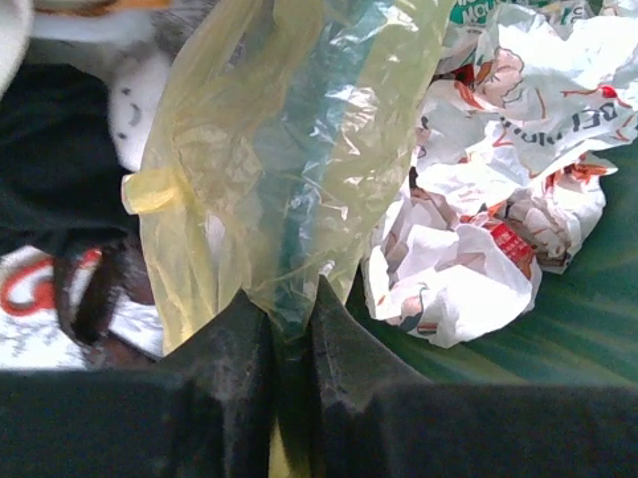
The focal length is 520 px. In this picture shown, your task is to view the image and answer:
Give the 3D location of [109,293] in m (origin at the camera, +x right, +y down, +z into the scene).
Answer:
(-0.173, 0.045, 0.420)

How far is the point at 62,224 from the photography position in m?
0.33

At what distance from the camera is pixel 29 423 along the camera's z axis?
0.106 ft

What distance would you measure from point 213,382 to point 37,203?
30.8 centimetres

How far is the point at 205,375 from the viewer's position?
0.07 meters

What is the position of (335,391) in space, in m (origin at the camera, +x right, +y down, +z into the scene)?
(0.002, 0.020, 0.069)

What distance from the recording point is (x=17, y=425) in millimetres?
32

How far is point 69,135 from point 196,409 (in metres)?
0.35

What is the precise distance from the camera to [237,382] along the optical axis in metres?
0.07

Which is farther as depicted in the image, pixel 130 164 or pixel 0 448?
pixel 130 164

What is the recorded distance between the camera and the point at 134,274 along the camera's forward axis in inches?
16.20

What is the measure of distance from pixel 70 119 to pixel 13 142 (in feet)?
0.13

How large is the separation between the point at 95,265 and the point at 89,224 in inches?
3.36

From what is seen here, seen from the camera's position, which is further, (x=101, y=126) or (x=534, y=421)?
(x=101, y=126)

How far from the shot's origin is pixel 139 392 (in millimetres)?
35

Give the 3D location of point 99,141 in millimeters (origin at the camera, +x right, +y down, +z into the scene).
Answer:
(-156, -70, 358)

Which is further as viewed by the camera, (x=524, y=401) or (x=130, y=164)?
(x=130, y=164)

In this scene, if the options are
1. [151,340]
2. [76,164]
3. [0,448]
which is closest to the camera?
[0,448]

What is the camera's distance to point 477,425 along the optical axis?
0.03 m

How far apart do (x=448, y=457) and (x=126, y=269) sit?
0.41 meters

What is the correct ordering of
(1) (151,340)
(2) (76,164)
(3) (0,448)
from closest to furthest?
(3) (0,448), (2) (76,164), (1) (151,340)

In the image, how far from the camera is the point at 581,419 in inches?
1.36

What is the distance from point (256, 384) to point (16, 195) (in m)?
0.30
